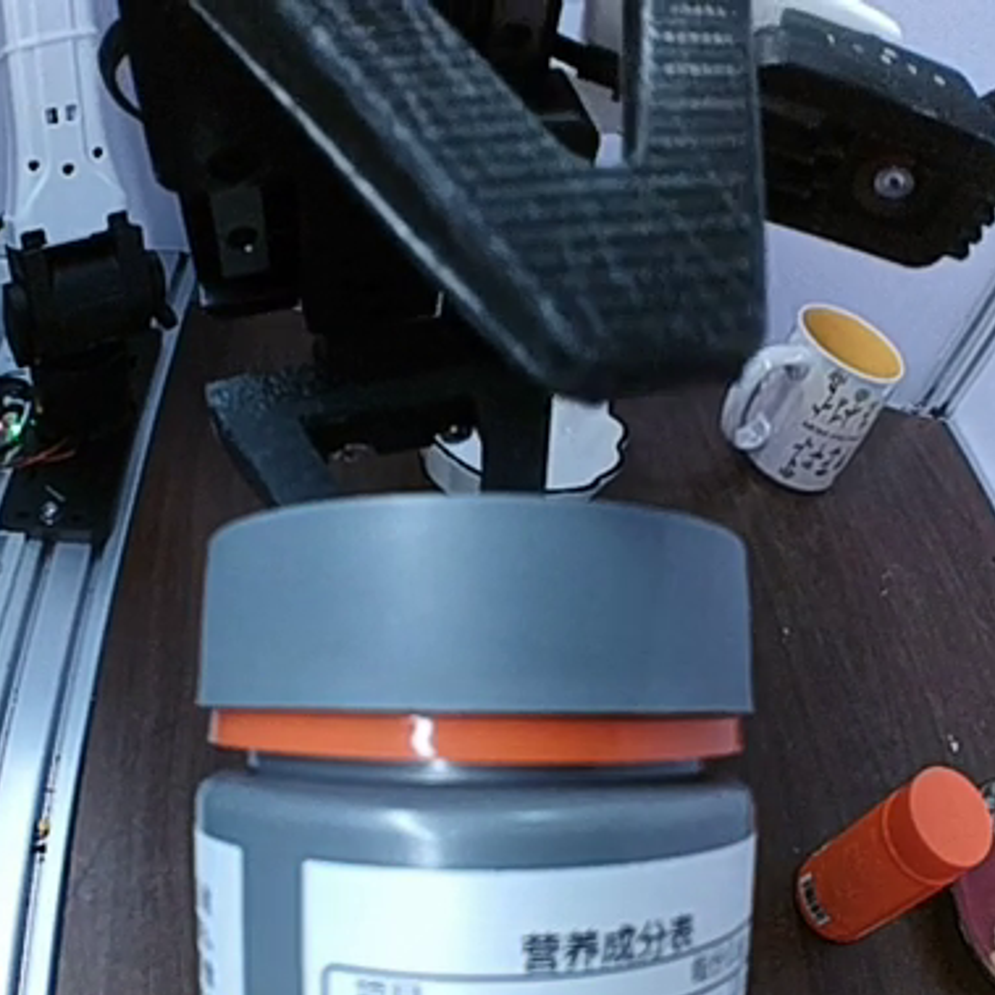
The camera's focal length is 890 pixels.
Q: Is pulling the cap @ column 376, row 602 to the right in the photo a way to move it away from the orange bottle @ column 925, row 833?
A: no
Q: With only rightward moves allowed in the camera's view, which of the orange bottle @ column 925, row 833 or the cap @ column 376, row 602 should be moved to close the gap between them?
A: the cap
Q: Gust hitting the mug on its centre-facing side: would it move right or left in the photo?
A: right
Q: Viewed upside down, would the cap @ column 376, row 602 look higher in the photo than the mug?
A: yes
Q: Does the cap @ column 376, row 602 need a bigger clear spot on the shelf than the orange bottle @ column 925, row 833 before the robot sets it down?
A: no
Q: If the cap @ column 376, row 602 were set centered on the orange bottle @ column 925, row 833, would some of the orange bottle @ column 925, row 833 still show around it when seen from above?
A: yes
